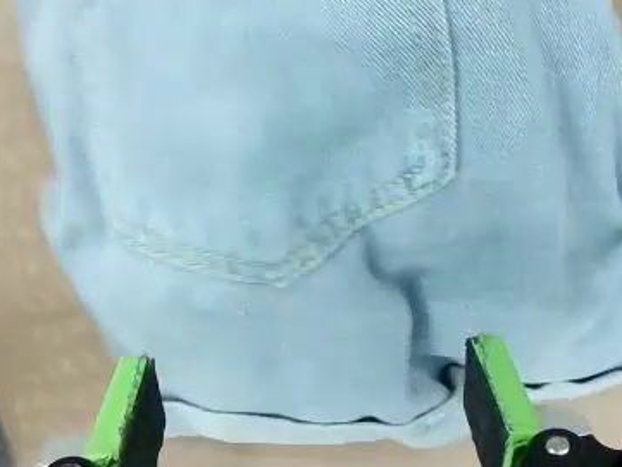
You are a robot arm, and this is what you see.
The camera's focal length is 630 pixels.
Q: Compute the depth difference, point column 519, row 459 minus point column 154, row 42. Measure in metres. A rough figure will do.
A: -0.09 m.
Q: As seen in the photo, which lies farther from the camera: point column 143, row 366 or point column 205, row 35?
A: Point column 205, row 35.
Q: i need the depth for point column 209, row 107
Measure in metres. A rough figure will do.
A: 0.18 m.
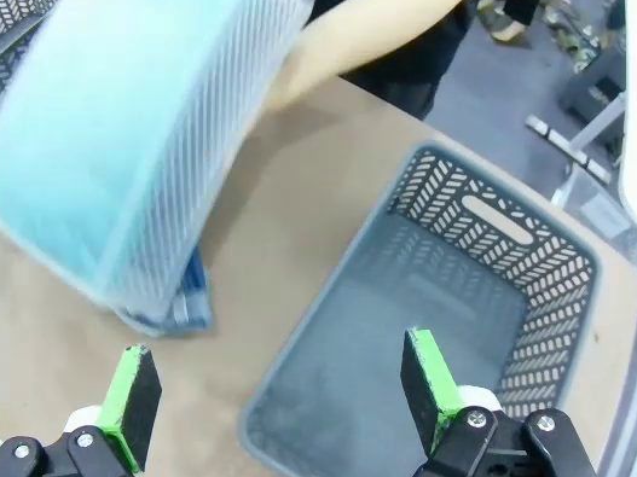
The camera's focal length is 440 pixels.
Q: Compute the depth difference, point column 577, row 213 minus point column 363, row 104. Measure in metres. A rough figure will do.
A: 1.11 m.
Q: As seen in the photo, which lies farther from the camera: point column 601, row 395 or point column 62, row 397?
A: Point column 601, row 395.
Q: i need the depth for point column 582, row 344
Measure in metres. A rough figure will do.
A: 0.33 m.
